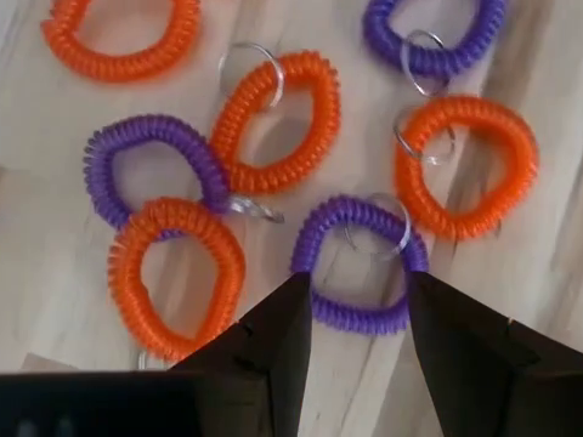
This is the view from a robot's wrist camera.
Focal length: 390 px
Let's figure out how wide the orange keychain seen at (469, 111) is. (Unit: meters)
Answer: It's about 0.052 m across.
What's the z-distance of the orange keychain seen at (469, 111) from the camera? (Unit: meters)
Answer: The orange keychain seen at (469, 111) sits about 0.143 m away.
Checking: how far is the purple spring keychain seen at (344, 210) from the orange keychain seen at (469, 111)? (Unit: meters)
Answer: I get 0.058 m.
